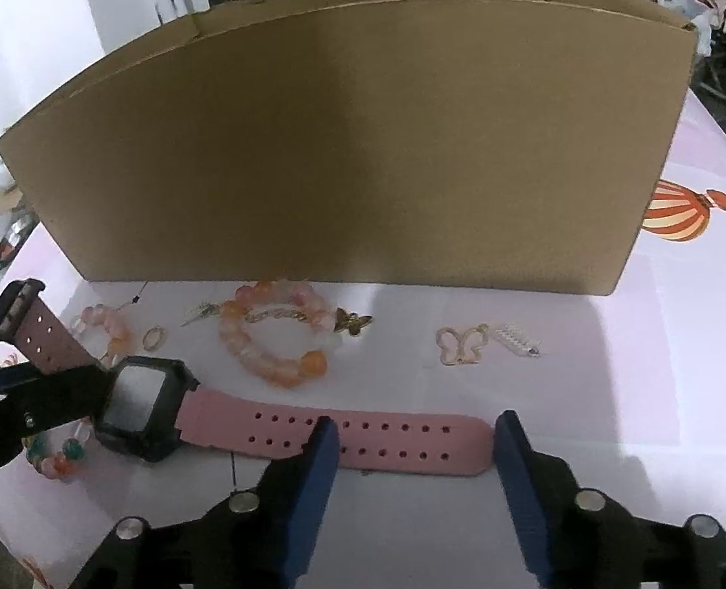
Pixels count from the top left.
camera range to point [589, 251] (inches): 5.5
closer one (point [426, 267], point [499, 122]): point [499, 122]
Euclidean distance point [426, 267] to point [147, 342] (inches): 5.2
